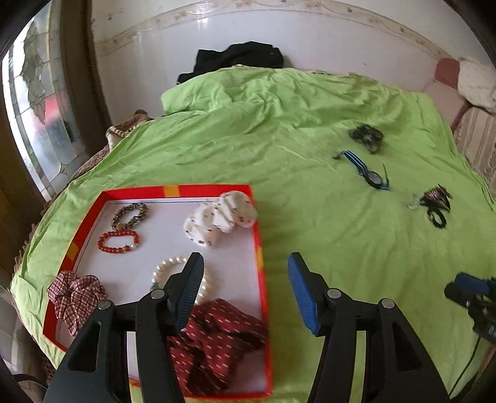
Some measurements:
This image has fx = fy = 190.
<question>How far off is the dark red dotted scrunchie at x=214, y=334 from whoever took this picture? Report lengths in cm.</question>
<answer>About 12cm.</answer>
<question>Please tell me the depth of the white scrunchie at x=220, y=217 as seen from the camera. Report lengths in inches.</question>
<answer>About 8in from the camera.</answer>
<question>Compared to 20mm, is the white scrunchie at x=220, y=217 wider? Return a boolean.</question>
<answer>true</answer>
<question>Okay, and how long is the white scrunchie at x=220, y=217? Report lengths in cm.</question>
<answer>I make the white scrunchie at x=220, y=217 about 9cm.</answer>
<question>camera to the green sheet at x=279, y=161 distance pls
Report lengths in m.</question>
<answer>Maybe 0.38m.</answer>
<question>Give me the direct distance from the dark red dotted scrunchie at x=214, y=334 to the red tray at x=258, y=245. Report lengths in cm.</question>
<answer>About 11cm apart.</answer>
